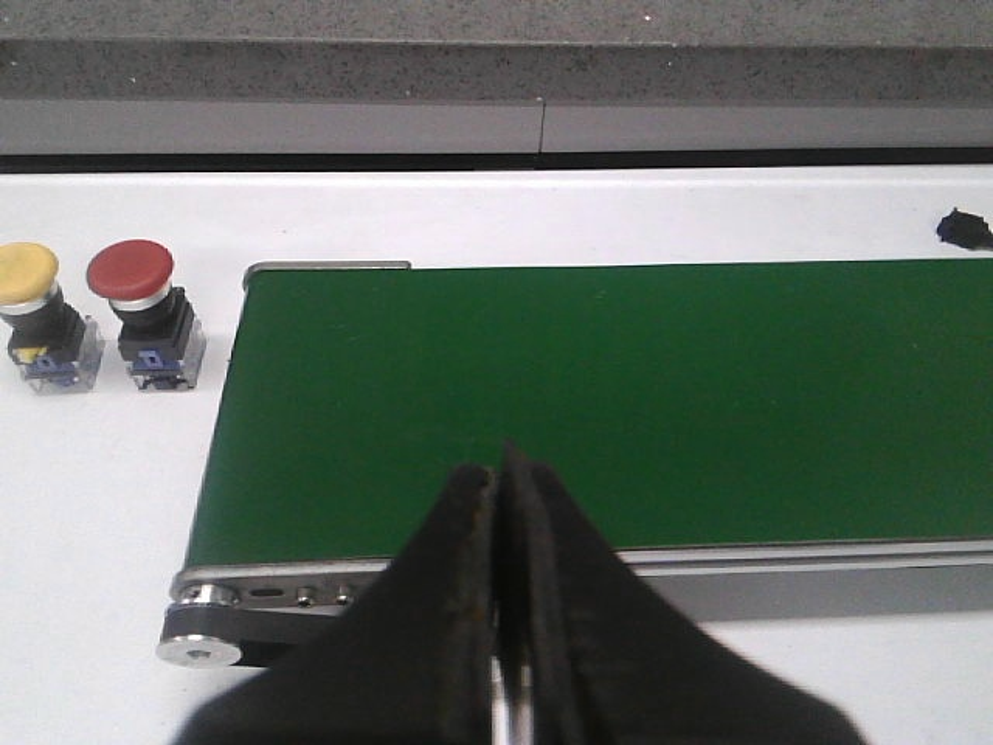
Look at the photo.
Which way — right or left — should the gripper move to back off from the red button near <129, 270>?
right
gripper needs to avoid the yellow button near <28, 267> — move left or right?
right
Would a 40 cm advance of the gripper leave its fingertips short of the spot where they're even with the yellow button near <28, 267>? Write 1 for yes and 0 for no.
0
